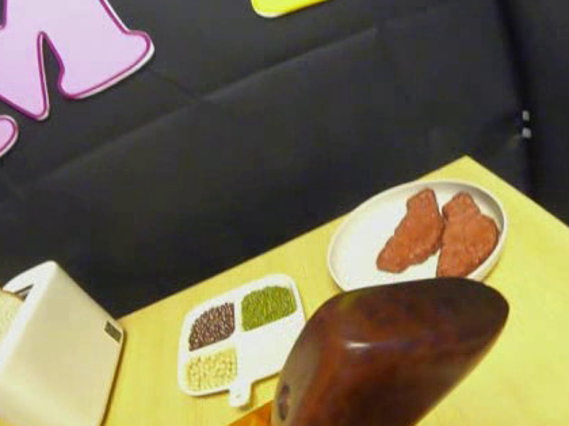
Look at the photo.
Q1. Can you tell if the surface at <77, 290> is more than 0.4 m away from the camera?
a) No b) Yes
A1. b

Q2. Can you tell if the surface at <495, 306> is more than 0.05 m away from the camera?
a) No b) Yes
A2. b

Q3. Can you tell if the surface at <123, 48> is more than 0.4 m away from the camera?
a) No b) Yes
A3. b

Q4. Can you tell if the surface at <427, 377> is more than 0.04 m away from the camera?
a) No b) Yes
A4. b

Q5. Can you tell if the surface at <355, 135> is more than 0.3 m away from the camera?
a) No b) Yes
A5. b

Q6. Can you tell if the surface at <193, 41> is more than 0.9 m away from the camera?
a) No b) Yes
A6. a

